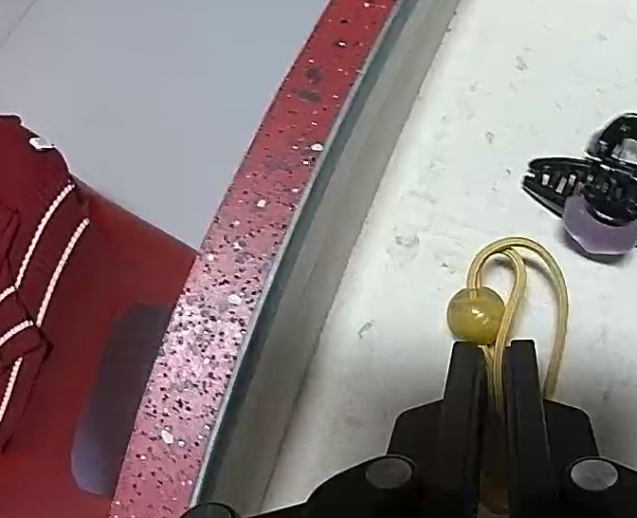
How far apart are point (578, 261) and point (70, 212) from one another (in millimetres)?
451

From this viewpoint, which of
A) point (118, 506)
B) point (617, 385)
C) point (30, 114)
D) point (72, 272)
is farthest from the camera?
point (30, 114)

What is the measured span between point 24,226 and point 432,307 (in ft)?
1.472

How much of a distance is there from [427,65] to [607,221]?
0.229 ft

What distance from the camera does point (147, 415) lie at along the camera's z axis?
0.482 ft

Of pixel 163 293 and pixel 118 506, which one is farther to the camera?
pixel 163 293

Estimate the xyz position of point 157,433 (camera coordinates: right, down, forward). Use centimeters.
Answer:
(-4.4, 4.4, 14.5)

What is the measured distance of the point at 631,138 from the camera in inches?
4.41

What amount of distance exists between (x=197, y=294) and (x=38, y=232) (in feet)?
1.252

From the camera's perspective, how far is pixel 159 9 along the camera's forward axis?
0.967 metres

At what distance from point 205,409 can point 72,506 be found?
0.499 metres

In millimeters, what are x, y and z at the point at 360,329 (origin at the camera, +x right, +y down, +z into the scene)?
(10, 17, 139)

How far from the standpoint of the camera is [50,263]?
0.468 meters

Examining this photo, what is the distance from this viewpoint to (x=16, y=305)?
455 mm

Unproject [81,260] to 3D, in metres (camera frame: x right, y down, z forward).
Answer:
(-0.212, 0.005, 0.488)

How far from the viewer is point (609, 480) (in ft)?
0.234

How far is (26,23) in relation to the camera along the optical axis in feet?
3.434

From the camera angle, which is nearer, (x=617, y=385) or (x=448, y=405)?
(x=448, y=405)

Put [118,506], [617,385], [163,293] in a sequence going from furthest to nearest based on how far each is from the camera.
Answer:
[163,293], [118,506], [617,385]

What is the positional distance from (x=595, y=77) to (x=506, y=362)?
8.8cm

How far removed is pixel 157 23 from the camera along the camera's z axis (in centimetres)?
95.7

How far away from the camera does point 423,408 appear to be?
0.105m

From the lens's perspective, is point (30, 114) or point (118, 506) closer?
point (118, 506)
